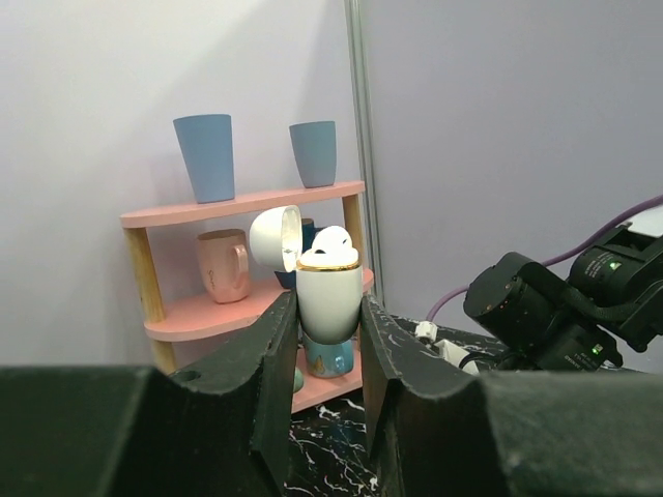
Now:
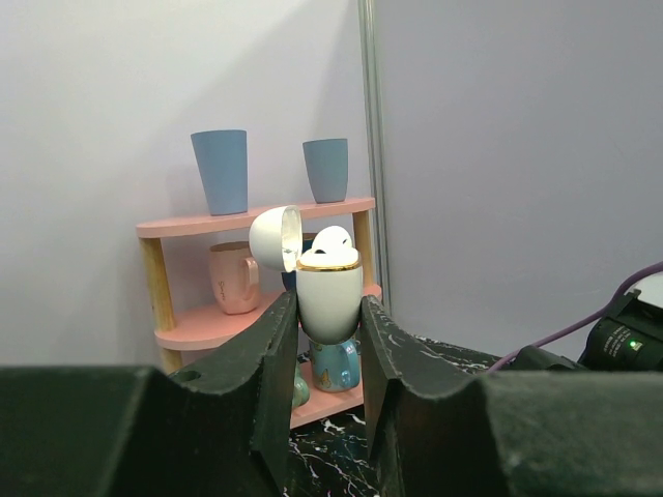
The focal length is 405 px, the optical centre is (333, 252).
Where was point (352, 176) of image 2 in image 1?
[341, 159]
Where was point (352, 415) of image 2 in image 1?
[347, 400]
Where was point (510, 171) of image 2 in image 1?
[500, 151]
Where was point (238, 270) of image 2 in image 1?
[227, 259]
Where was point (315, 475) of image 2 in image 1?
[311, 461]
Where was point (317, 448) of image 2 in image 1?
[313, 434]
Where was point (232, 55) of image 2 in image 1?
[213, 35]
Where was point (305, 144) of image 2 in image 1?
[291, 127]
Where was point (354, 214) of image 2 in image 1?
[344, 198]
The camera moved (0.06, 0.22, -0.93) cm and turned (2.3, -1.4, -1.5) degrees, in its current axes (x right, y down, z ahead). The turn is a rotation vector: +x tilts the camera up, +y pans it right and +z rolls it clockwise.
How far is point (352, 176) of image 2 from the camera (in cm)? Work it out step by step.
In image 1: (341, 159)
Lens distortion: small
Corrected for the turn = (341, 159) rotated by (-2.3, 1.4, 1.5) degrees = (353, 176)
Disparity in x = 353 - 352 = 1 px, too small to triangulate
Depth by eye: about 102.2 cm
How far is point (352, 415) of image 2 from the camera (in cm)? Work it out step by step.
In image 1: (347, 400)
Lens distortion: small
Corrected for the turn = (347, 400) rotated by (-2.3, 1.4, 1.5) degrees = (353, 419)
Disparity in y = 419 - 415 = 4 px, too small to triangulate
Depth by eye: about 69.0 cm
